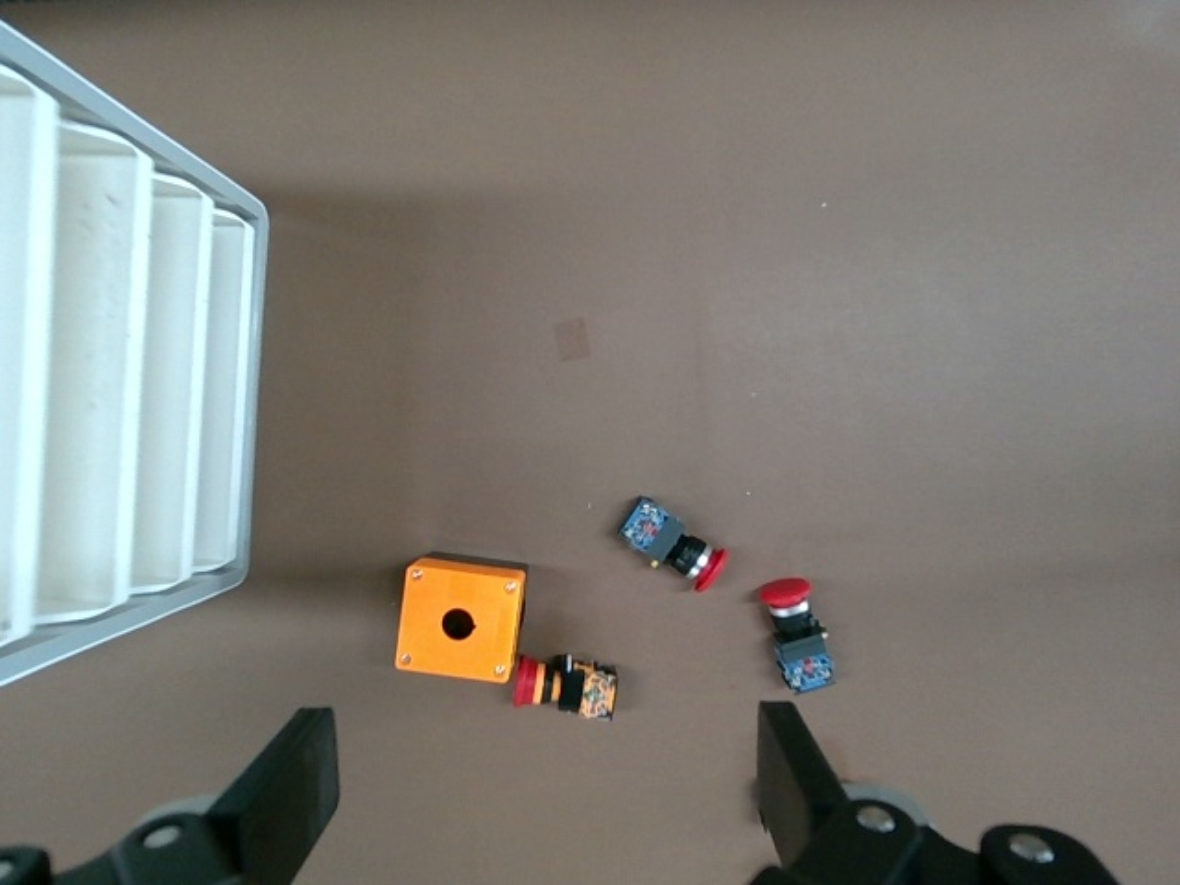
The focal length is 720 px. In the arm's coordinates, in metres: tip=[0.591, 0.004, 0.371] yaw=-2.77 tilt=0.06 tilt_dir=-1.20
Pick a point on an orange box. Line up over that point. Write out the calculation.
Orange box: pixel (461, 603)
Spot straight below the gripper: (583, 517)
Offset right in the picture ≈ -0.083 m
Offset up in the picture ≈ -0.049 m
Picture right, in the arm's axes = (cos(yaw), sin(yaw)) = (cos(-2.77), sin(-2.77)) = (-0.932, -0.363)
Picture up, in the arm's axes = (-sin(yaw), cos(yaw)) = (0.363, -0.932)
Move = offset right * picture right + offset up * picture up = -0.083 * (-0.932, -0.363) + (-0.049) * (0.363, -0.932) = (0.060, 0.076) m
New position = tip + move = (0.591, 0.004) + (0.060, 0.076) = (0.651, 0.080) m
Length of the move = sqrt(0.060^2 + 0.076^2) = 0.097 m
Lined up to begin with (within 0.02 m)? 0.097 >= 0.02, so no
